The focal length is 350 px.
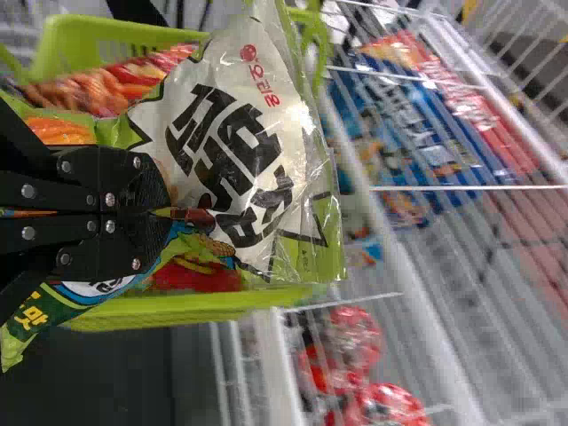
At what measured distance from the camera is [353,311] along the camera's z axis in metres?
0.57

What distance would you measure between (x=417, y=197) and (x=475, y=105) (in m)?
0.14

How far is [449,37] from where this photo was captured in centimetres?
49.4

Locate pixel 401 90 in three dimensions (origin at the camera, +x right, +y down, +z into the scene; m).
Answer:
(0.146, -0.155, 0.447)

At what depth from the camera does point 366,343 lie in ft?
1.77

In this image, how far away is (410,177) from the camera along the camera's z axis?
419mm

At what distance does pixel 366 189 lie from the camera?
26.1 centimetres

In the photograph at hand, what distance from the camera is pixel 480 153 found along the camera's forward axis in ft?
1.32

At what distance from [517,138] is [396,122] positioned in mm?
139

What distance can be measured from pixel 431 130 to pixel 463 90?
7.7 centimetres

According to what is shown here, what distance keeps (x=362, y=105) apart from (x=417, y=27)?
16.8cm

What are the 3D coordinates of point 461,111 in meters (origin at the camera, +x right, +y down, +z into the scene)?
(0.212, -0.123, 0.427)

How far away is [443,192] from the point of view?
395 mm

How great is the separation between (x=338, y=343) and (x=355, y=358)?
3.2 cm

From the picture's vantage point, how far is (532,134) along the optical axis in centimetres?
39.7

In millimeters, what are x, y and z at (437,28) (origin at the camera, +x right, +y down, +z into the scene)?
(218, -266, 504)

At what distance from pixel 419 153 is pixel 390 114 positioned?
68 mm

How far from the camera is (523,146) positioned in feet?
1.31
